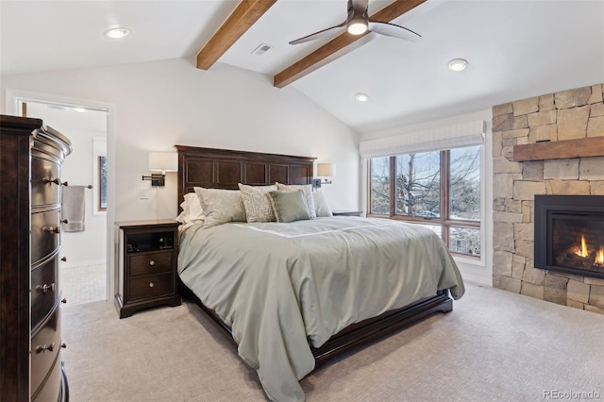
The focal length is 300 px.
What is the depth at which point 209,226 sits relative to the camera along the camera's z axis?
9.98 ft

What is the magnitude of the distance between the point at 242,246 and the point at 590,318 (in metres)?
3.26

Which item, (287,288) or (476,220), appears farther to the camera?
(476,220)

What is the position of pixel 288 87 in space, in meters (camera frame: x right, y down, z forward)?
(-0.21, -1.77, 4.73)

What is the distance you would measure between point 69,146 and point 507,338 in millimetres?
3262

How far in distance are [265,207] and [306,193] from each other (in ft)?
2.34

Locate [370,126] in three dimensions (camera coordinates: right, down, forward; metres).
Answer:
(1.19, -1.28, 5.27)

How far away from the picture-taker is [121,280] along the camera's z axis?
9.93 feet

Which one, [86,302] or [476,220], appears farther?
[476,220]

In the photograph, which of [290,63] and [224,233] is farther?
[290,63]

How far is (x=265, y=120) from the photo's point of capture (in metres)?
4.47

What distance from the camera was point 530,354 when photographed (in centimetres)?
219

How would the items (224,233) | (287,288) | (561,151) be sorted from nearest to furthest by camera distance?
(287,288) → (224,233) → (561,151)

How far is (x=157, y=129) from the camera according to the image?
3549mm

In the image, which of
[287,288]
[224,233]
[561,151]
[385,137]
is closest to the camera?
[287,288]

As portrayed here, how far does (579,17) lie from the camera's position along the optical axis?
8.24ft

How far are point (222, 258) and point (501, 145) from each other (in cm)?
351

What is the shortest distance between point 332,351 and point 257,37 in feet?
10.5

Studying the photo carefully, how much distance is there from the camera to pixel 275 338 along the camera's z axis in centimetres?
173

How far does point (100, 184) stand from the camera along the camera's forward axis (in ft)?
16.3

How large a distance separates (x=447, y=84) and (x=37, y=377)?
429 cm

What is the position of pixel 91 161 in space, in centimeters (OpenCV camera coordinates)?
(-334, -62, 481)

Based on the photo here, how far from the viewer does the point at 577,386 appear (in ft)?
6.04
